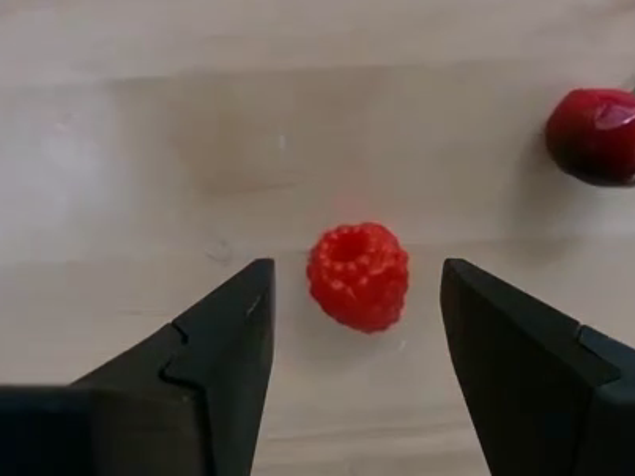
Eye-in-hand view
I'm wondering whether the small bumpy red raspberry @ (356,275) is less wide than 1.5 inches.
Yes.
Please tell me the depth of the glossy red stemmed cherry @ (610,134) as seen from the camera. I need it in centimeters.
10.4 centimeters.
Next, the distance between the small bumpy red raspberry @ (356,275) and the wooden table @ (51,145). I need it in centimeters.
7.5 centimeters.
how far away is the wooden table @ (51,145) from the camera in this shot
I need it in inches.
4.6 inches.
